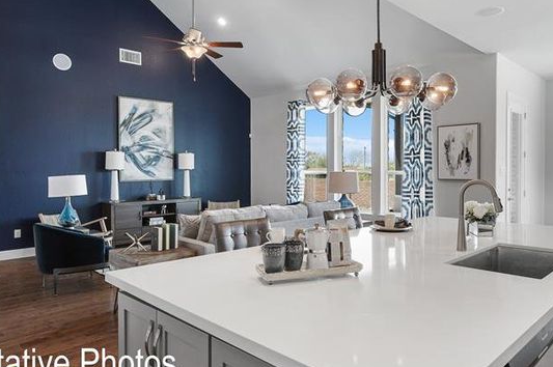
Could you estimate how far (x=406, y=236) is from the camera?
2.60 m

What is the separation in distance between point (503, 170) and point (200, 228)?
12.6 ft

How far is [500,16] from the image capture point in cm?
372

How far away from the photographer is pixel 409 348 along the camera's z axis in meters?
0.98

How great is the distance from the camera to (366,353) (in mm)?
972

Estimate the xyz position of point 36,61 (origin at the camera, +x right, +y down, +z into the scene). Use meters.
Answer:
(-3.36, -1.73, 6.34)

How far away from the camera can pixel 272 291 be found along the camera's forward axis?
1473mm

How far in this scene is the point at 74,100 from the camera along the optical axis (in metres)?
6.68

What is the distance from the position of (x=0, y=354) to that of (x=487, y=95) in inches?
215

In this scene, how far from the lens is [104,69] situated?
22.8ft

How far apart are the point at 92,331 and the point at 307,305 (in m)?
2.79

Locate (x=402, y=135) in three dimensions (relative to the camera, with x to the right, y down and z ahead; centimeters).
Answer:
(193, -74, 637)

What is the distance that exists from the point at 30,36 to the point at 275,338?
6681 millimetres

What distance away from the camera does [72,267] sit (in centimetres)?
463

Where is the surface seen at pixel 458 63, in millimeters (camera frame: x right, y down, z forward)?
(2401, -1578, 5426)

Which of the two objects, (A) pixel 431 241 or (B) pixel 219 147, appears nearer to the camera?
(A) pixel 431 241

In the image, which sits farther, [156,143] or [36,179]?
[156,143]

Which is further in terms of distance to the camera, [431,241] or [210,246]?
[210,246]

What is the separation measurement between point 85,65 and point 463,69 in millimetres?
5514

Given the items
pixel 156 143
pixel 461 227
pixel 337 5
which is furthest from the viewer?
pixel 156 143

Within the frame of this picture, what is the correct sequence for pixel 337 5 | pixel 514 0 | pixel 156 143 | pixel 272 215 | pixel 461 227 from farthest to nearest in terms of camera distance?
pixel 156 143, pixel 337 5, pixel 272 215, pixel 514 0, pixel 461 227

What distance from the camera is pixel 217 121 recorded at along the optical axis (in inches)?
328

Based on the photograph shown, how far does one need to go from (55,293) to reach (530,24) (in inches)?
212
